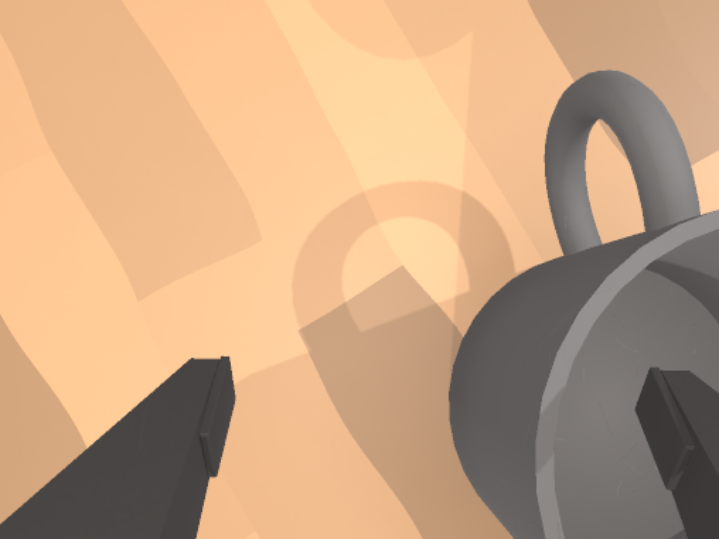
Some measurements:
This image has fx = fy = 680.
Looking at this photo, what's the depth of the mug near (x=663, y=319)? [centimeters] Return JSON.
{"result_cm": 19}
Looking at this photo, what's the depth of the point at (x=244, y=31)? [centimeters] Return JSON.
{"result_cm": 20}
Looking at this photo, what's the depth of the point at (x=595, y=33)? [centimeters] Return JSON.
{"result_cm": 20}
Looking at this photo, what's the depth of the point at (x=585, y=58)? [centimeters] Return JSON.
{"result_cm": 20}
Looking at this photo, what's the depth of the point at (x=568, y=91)? [centimeters] Return JSON.
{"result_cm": 15}
